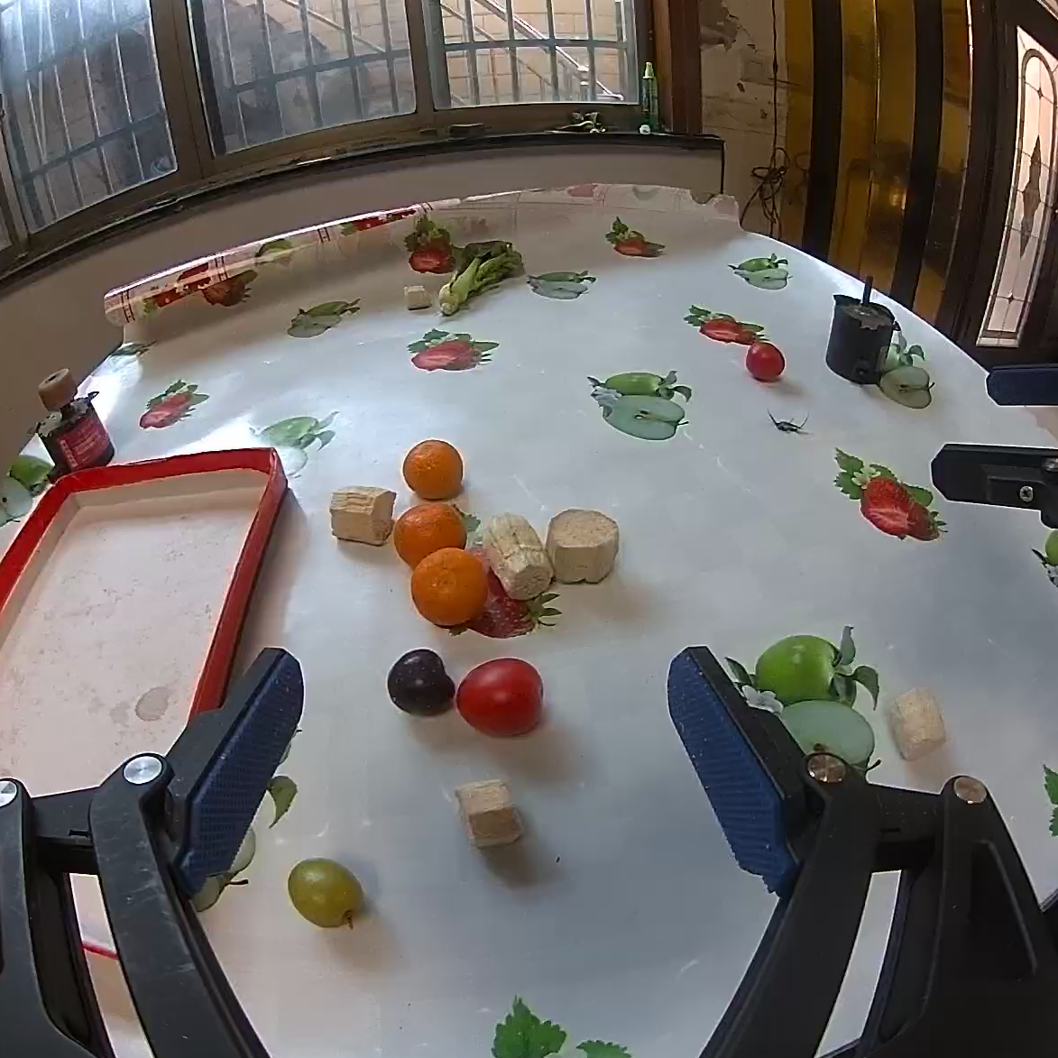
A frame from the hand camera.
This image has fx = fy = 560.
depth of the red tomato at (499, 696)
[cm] Approximately 20.4 centimetres
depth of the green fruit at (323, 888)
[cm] Approximately 15.0 centimetres
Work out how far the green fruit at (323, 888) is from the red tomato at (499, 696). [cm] Approximately 9.9 centimetres
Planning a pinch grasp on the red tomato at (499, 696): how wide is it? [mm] Approximately 34 millimetres
